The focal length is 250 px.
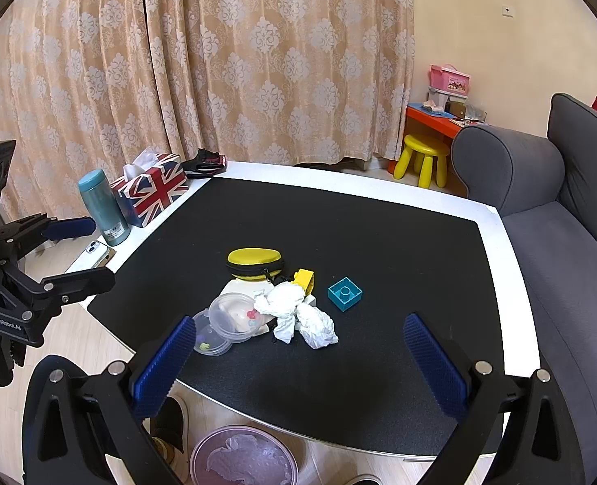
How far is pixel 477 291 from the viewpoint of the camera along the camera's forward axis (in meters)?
0.316

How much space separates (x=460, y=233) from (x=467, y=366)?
44.2 centimetres

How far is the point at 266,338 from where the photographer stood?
0.951 ft

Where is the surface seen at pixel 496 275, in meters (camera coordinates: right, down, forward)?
(0.345, 0.056, 0.333)

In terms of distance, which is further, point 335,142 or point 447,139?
point 447,139

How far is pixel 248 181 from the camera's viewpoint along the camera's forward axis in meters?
0.580

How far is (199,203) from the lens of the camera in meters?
0.524

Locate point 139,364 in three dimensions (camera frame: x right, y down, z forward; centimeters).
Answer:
(-5.6, 4.3, 6.8)

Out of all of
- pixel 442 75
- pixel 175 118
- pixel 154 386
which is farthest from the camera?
pixel 442 75

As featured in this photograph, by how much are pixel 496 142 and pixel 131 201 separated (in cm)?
84.1

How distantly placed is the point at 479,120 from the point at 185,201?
1.602m

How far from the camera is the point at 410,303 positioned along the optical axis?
0.316 metres

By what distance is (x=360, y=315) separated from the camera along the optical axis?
1.011 ft

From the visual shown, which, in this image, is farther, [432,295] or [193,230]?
[193,230]

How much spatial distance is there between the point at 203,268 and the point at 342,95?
45.35 inches

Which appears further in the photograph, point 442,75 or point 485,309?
point 442,75

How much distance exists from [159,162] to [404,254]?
0.547m

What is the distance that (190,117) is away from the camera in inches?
37.64

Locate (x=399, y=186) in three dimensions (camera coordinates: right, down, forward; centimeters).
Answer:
(23.9, -13.3, 54.7)

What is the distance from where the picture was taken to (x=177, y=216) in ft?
1.609

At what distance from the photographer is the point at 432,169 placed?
54.61 inches

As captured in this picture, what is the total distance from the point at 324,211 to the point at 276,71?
88.0 cm

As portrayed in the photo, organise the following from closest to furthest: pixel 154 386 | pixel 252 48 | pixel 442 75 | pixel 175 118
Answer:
pixel 154 386 < pixel 252 48 < pixel 175 118 < pixel 442 75
